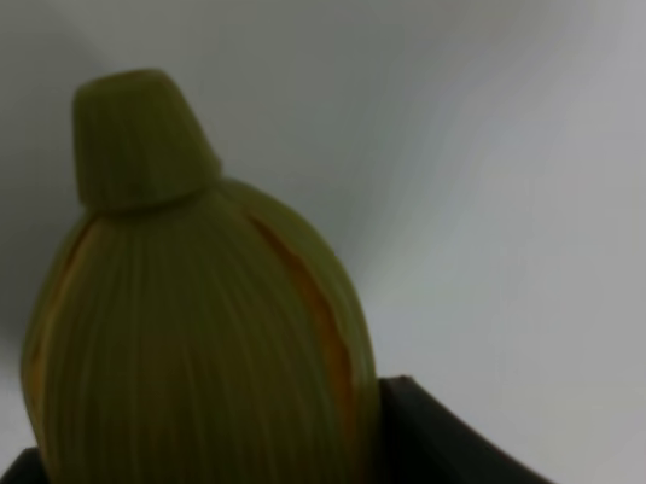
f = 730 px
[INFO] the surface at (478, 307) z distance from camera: 168 mm
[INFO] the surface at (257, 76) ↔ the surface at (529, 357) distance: 92 mm
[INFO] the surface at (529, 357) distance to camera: 175 mm
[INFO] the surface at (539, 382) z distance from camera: 177 mm
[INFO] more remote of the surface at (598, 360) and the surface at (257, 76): The surface at (598, 360)
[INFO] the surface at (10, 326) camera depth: 146 mm
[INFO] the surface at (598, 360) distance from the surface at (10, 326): 133 mm
